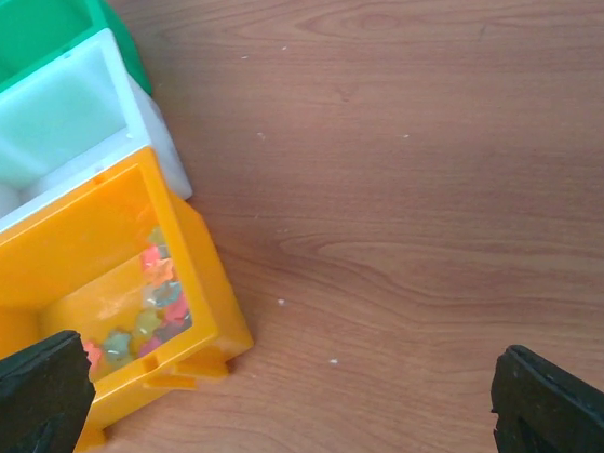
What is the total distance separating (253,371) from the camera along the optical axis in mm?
252

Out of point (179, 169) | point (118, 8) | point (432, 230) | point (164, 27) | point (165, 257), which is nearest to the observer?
point (432, 230)

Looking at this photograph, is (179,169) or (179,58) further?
(179,58)

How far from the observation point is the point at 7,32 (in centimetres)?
36.3

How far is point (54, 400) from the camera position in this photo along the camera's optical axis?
0.080 m

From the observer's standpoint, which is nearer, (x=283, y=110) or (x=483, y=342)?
(x=483, y=342)

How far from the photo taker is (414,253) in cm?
25.3

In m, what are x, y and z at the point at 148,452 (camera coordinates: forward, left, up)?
(0.250, 0.091, -0.134)

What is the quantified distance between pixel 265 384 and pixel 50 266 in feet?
0.521

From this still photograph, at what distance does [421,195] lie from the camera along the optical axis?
0.265 m

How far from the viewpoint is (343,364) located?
0.240 meters

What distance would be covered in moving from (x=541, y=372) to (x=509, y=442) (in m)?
0.021

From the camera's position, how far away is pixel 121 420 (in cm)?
26.2

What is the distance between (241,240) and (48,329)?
6.06 inches

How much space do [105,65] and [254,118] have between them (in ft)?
0.377

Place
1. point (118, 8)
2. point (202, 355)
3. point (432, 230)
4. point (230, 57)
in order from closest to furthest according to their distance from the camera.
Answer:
point (202, 355)
point (432, 230)
point (230, 57)
point (118, 8)

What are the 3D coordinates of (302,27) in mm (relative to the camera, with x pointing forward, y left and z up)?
(347, 0, 166)

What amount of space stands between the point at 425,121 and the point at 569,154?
87 mm

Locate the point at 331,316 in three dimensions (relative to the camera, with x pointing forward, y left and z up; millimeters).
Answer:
(252, -17, -53)

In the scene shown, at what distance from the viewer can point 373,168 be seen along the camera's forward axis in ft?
0.921

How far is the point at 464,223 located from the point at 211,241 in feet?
0.523

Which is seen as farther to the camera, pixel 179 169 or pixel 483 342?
pixel 179 169

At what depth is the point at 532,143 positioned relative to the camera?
25.8 cm
